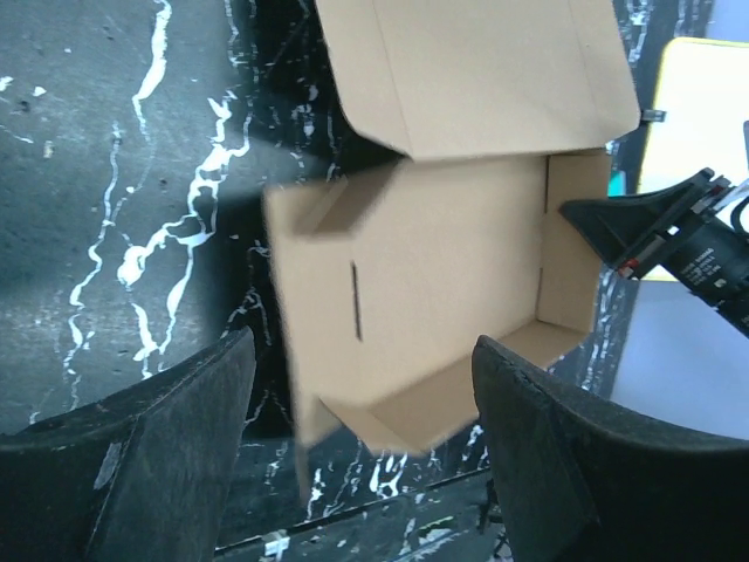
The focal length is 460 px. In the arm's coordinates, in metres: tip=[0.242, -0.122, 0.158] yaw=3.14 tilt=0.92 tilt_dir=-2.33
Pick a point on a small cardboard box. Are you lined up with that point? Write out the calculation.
Small cardboard box: at (427, 252)
Spot straight below the gripper: (189, 268)
Error right in the image ≈ 0.193 m
Error up in the image ≈ -0.014 m, after correcting for the viewing angle (in raw pixels, the point is above the landing spot)
Image right, in the arm's axes = (cos(yaw), sin(yaw)) = (cos(3.14), sin(3.14)) = (-1.000, 0.002)
Image up, in the arm's axes = (-sin(yaw), cos(yaw)) = (-0.002, -1.000)
Move = error right * image right + error up * image up = 0.193 * (-1.000, 0.002) + (-0.014) * (-0.002, -1.000) = (-0.193, 0.014) m
New position = tip + move = (0.242, -0.122) + (-0.193, 0.014) = (0.049, -0.108) m
Length of the move = sqrt((-0.193)^2 + 0.014^2) = 0.194 m
Lined up (within 0.02 m)? 0.194 >= 0.02, so no
